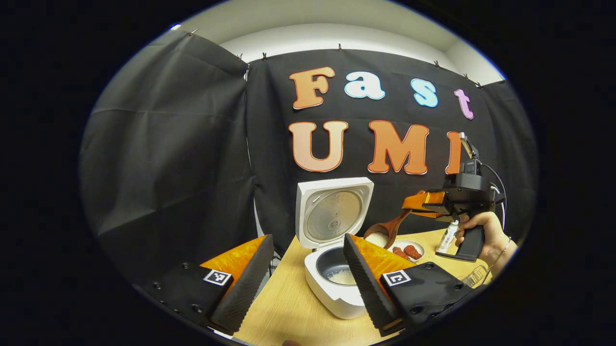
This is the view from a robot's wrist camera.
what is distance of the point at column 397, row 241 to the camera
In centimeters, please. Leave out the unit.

60.1

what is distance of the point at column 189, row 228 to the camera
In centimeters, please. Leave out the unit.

46.8

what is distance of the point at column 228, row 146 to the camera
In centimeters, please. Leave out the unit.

74.3

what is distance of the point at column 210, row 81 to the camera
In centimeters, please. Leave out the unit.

55.4

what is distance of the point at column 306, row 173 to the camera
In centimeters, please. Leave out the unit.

88.8

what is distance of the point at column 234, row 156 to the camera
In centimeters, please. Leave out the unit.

78.4

